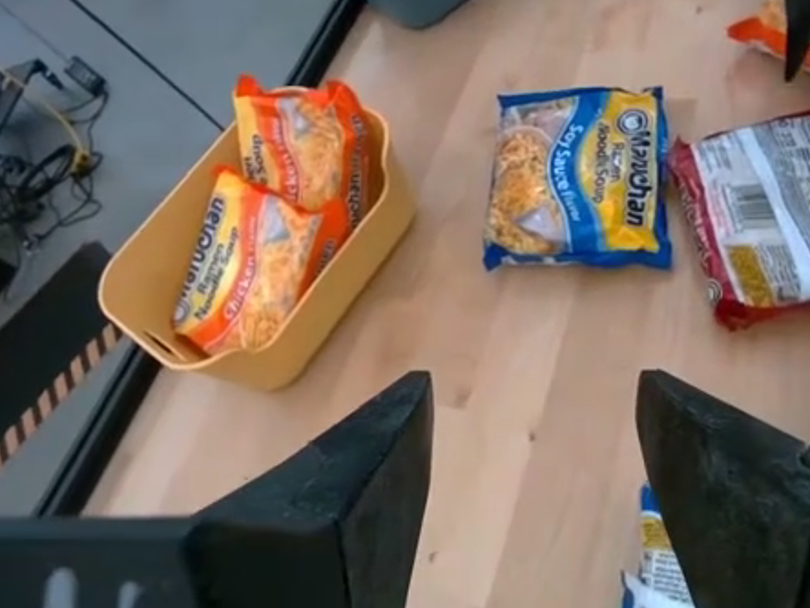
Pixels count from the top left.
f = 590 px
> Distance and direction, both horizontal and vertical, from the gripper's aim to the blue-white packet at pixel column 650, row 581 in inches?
Right by 2 inches / down by 5 inches.
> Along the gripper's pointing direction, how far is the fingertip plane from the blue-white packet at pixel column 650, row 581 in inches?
Around 4 inches.
